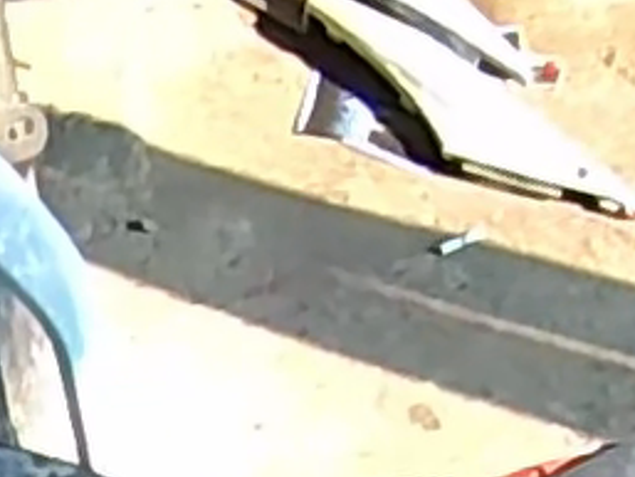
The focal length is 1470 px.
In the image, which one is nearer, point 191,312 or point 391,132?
point 191,312

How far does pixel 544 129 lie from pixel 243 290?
302mm

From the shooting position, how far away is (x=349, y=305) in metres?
1.07

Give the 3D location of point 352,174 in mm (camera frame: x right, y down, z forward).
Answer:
(27, -51, 1173)

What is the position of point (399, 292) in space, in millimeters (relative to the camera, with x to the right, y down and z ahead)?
(60, 40, 1086)

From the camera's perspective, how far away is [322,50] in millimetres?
1257

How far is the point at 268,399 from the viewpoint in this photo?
1018 mm

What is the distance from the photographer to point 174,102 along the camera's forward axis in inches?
47.88

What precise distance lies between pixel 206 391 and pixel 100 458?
10.0cm

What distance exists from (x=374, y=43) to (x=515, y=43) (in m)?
0.14

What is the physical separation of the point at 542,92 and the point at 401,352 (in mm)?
309

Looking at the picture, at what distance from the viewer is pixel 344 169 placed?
46.33 inches

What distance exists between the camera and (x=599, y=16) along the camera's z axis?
1332mm

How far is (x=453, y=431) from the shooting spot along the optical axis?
1009 mm

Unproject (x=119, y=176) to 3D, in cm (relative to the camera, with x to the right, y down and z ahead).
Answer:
(-15.7, -4.9, 115.3)

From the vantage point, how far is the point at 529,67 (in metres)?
1.27

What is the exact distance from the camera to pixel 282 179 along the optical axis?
116.6cm

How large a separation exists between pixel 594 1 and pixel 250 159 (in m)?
0.38

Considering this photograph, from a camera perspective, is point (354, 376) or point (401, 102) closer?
point (354, 376)

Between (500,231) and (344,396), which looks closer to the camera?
(344,396)

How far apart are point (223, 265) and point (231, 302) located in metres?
0.04
